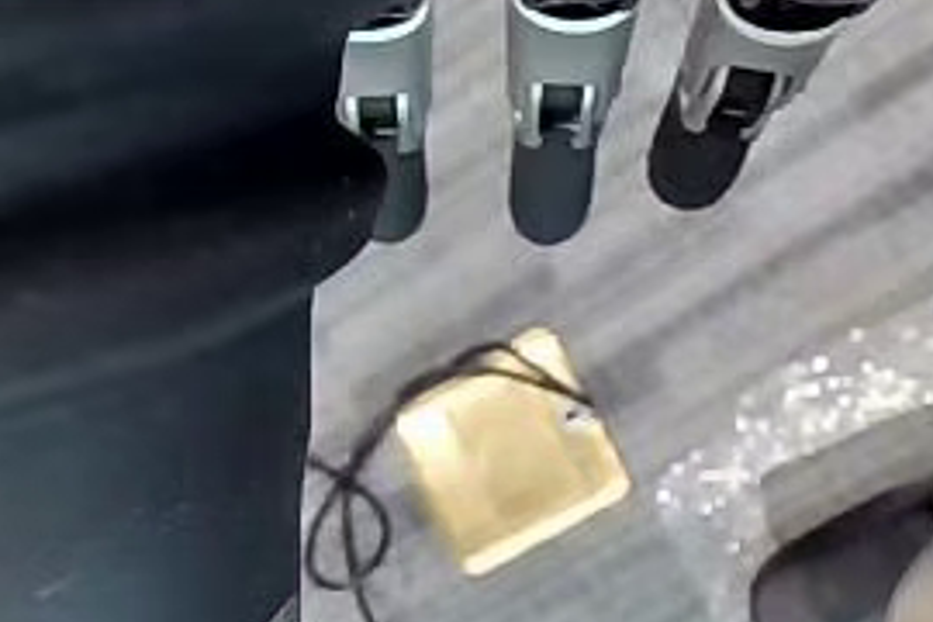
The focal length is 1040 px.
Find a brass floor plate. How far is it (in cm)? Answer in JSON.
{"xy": [509, 464], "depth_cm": 62.6}
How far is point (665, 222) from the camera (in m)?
0.628
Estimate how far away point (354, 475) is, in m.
0.662
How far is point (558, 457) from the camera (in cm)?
61.8
